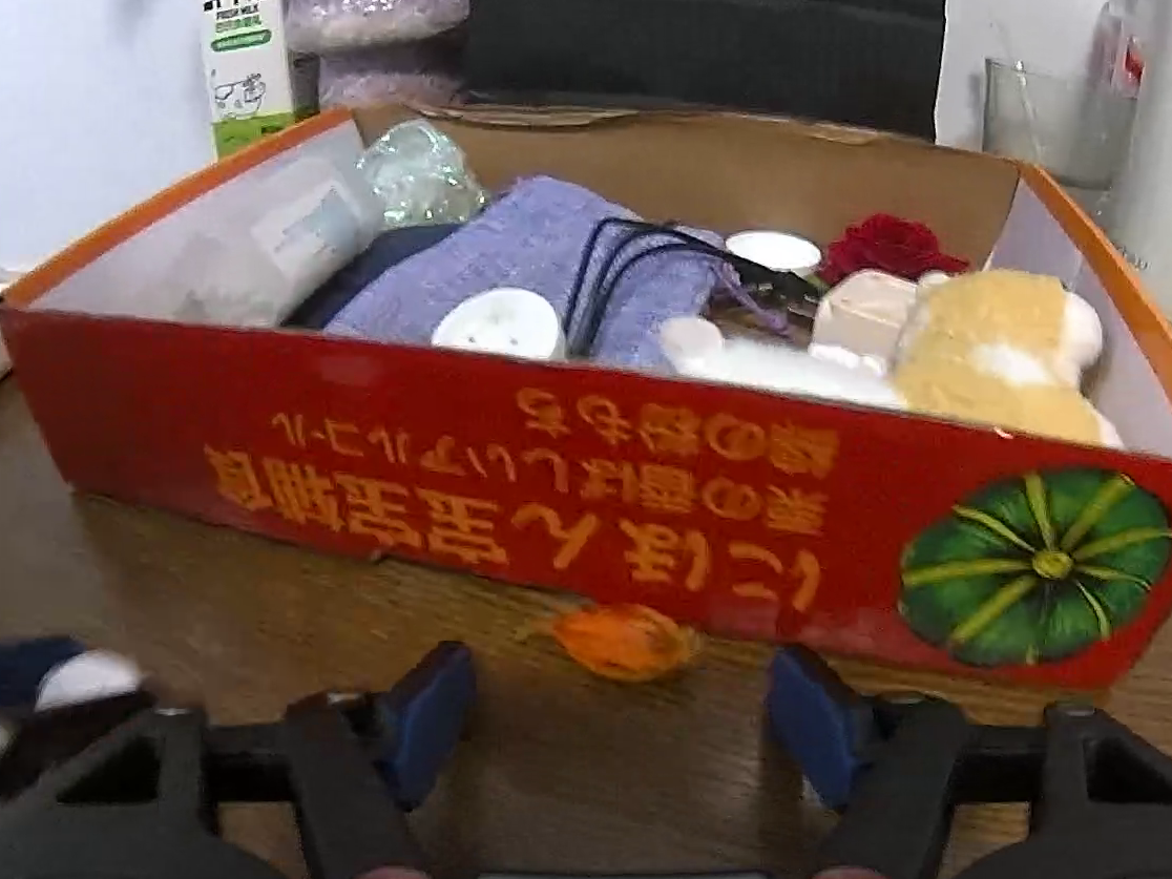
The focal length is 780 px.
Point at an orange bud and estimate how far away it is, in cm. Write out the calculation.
Pixel: (628, 639)
Edge pixels: (556, 643), (700, 643)
Apparent span = 700 - 556 = 144 px
Actual span ~ 3.2 cm
Distance = focal length * actual span / apparent span = 780 * 3.2 / 144 = 17.3 cm
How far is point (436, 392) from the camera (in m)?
0.147
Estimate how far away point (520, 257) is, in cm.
25.8
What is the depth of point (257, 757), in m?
0.081
